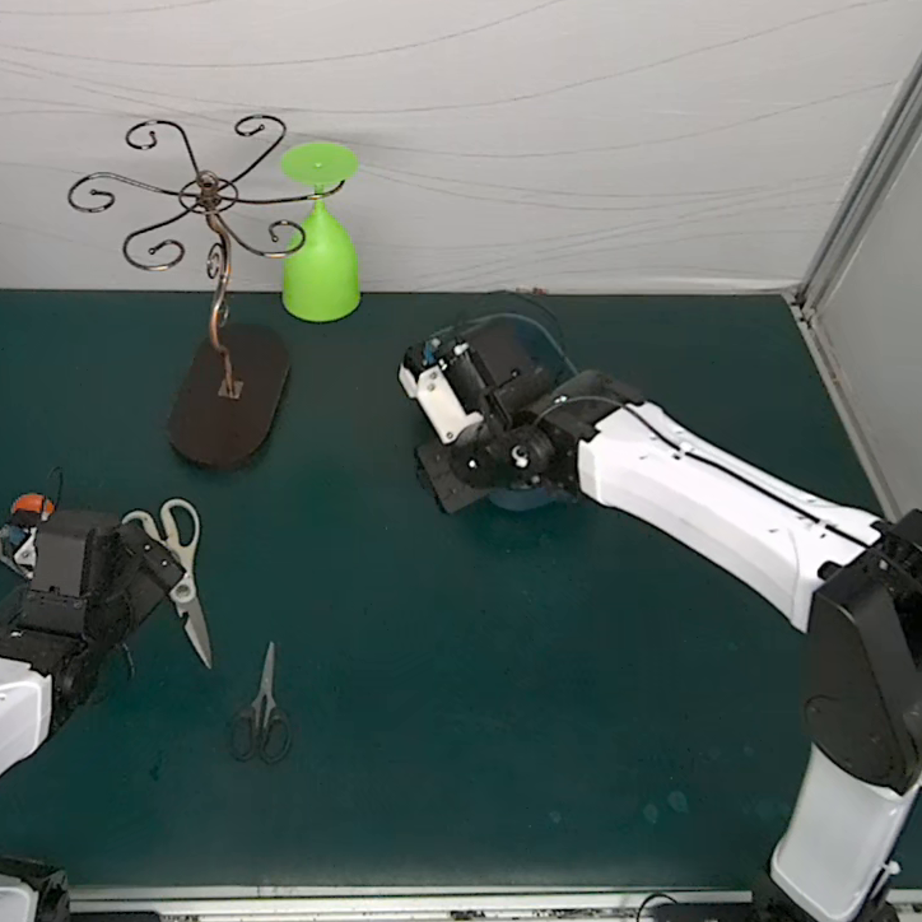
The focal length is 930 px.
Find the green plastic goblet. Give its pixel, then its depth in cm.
(319, 262), 94.5 cm
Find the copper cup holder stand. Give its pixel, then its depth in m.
(228, 409), 1.108 m
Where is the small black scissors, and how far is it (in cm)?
(259, 729), 87.2 cm
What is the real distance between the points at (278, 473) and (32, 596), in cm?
45.0
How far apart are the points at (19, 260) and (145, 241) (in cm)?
46.4
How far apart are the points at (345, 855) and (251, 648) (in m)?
0.211
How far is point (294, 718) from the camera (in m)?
0.881
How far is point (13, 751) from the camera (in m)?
0.586
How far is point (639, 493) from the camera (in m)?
0.599
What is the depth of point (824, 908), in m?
0.632
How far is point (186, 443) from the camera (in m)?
1.091
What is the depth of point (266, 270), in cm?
98.1
